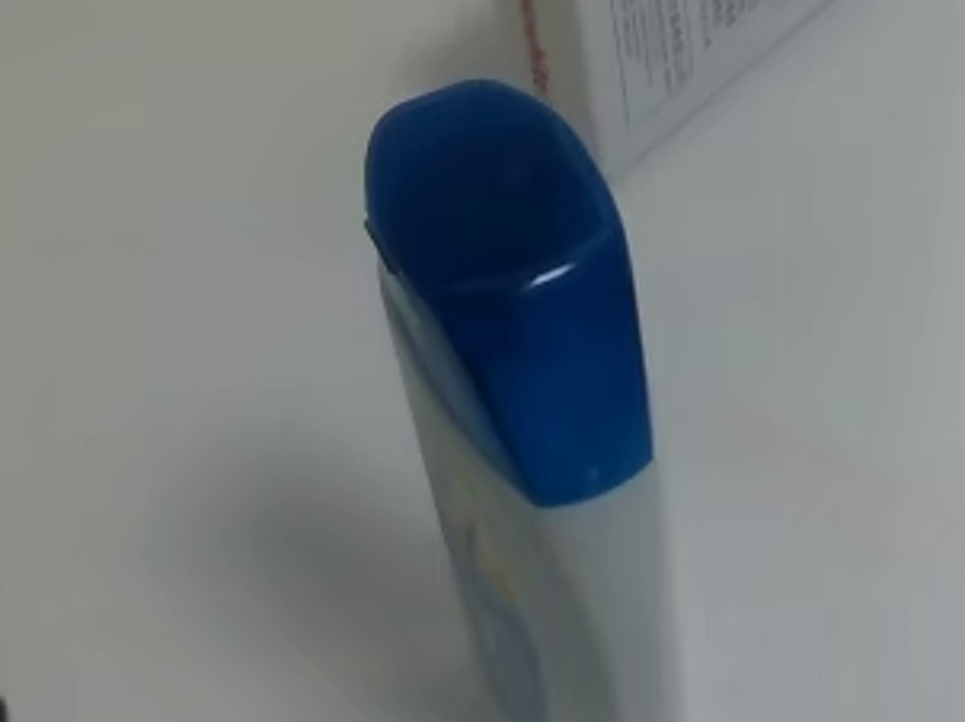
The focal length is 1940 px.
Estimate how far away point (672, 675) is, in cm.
35.5
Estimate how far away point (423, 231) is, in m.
0.27
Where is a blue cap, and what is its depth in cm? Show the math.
Location: (493, 215)
Edges: (460, 84), (564, 502)
Apparent span = √((564 − 460)² + (502 − 84)²) = 431 px
Physical span ≈ 6.4 cm
Depth = focal length × physical span / apparent span = 1940 × 6.4 / 431 = 28.8 cm
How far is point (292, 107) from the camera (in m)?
0.51
